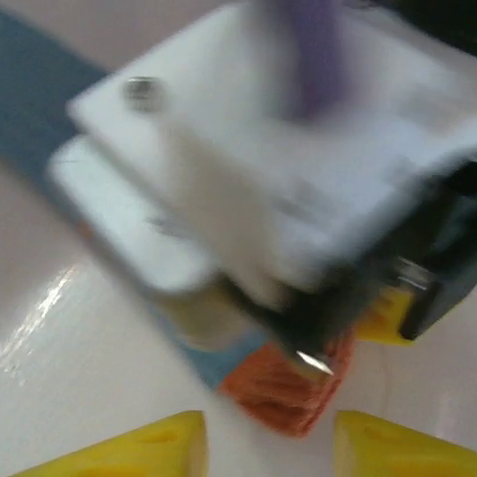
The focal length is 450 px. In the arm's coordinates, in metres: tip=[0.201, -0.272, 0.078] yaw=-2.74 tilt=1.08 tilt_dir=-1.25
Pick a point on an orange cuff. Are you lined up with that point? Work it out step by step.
Orange cuff: pixel (285, 388)
Going straight down, the gripper lands at: (269, 435)
Error right in the picture ≈ 0.011 m
Error up in the picture ≈ 0.025 m
Picture right, in the arm's axes = (cos(yaw), sin(yaw)) = (cos(-2.74), sin(-2.74)) = (-0.920, -0.391)
Picture up, in the arm's axes = (-sin(yaw), cos(yaw)) = (0.391, -0.920)
Move = error right * picture right + error up * picture up = 0.011 * (-0.920, -0.391) + 0.025 * (0.391, -0.920) = (0.000, -0.027) m
Goal = tip + move = (0.201, -0.272) + (0.000, -0.027) = (0.201, -0.299) m
Length of the move = sqrt(0.000^2 + (-0.027)^2) = 0.027 m
Lined up (within 0.02 m)? 0.027 >= 0.02, so no
